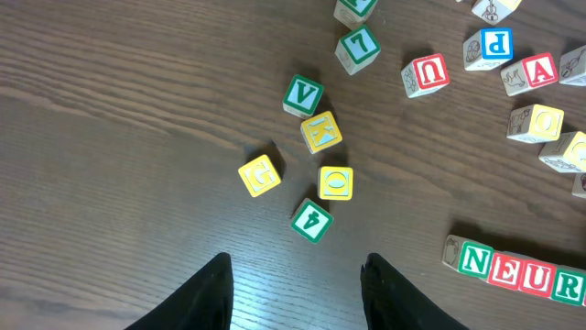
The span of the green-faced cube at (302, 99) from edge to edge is 0.030m.
